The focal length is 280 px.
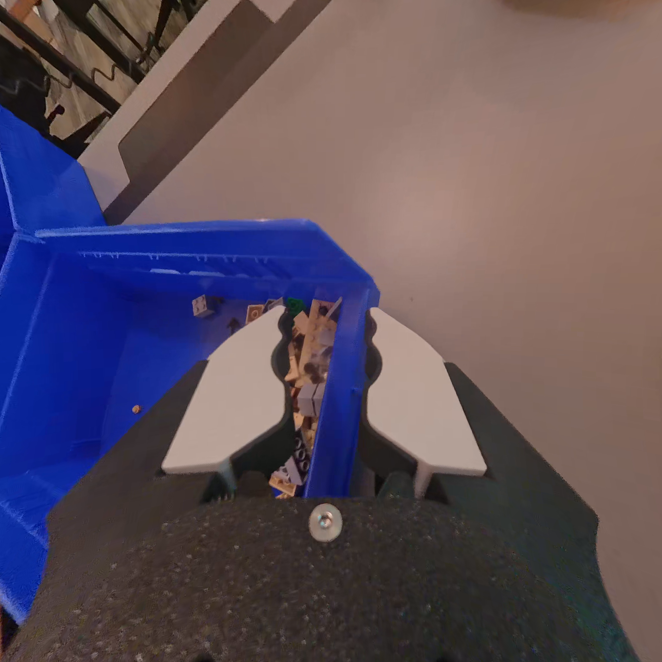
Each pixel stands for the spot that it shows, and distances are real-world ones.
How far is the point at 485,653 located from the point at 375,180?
251mm

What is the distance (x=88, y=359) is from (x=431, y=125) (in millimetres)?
377

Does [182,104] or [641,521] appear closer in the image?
[641,521]

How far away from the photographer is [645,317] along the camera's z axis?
147 mm

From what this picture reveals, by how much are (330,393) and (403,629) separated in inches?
4.62

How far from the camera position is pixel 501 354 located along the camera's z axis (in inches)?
6.69

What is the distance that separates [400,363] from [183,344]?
24.7cm

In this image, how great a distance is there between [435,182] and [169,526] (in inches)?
9.36

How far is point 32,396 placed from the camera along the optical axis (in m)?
0.25

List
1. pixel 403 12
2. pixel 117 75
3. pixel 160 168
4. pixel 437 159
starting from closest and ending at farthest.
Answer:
pixel 437 159, pixel 403 12, pixel 160 168, pixel 117 75

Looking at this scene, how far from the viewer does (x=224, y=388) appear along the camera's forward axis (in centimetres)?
8.1

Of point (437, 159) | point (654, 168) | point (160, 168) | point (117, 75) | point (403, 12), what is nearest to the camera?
point (654, 168)

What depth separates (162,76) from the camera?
1.259ft

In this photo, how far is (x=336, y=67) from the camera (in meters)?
0.26

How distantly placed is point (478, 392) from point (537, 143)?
197mm

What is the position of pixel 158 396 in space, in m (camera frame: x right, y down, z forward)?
(-0.169, 0.064, 0.273)

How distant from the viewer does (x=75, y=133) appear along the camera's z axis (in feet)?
5.59

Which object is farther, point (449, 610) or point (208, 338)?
point (208, 338)

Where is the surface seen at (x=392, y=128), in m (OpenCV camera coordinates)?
(0.050, -0.166, 0.228)

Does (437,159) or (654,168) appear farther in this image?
(437,159)

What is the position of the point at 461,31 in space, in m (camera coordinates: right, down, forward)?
(0.103, -0.235, 0.219)

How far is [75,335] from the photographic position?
26.8 centimetres

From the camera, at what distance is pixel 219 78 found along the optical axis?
13.11 inches
